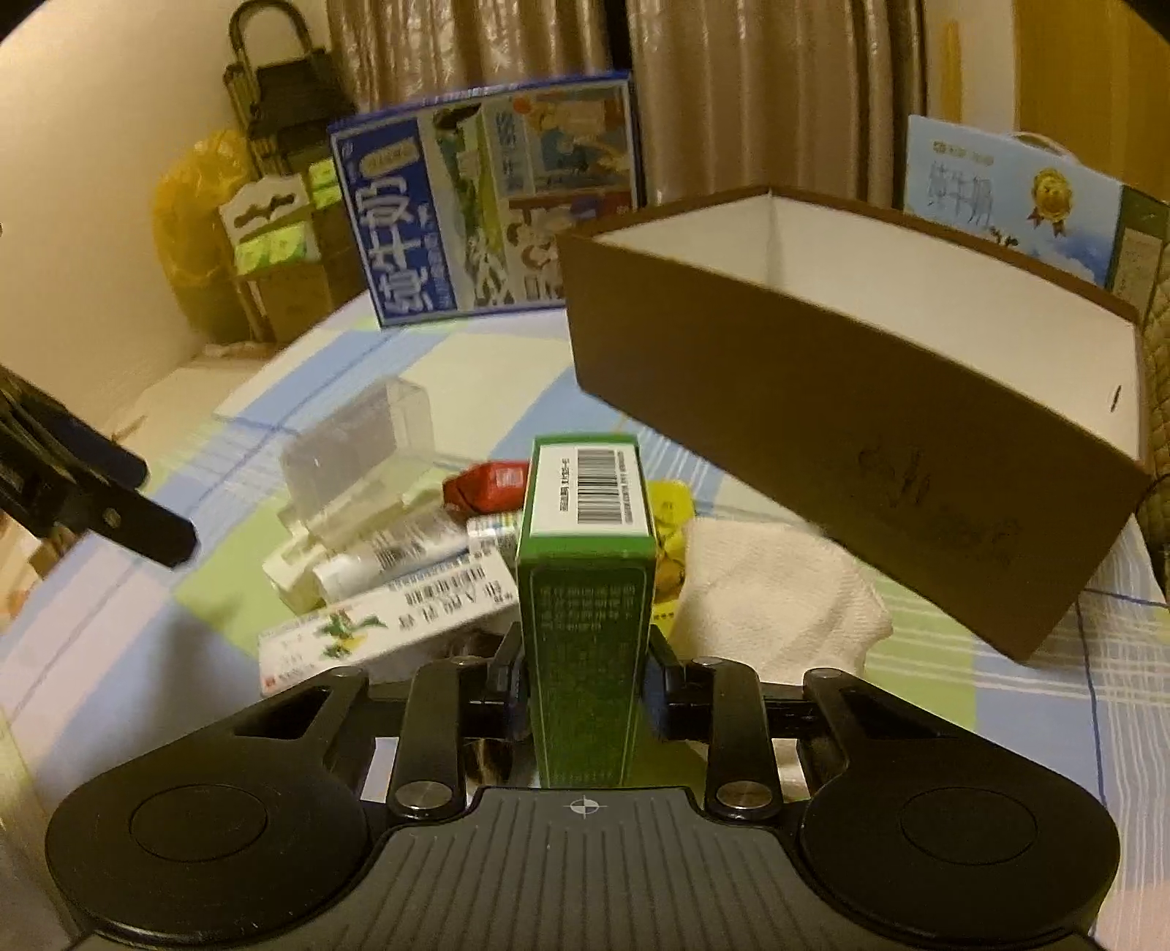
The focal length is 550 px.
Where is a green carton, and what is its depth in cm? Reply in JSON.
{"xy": [586, 536], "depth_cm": 10.2}
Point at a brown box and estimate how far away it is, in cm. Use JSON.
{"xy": [920, 388], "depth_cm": 18.0}
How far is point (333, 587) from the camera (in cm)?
24.6
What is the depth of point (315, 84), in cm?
138.6
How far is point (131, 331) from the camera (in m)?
1.179
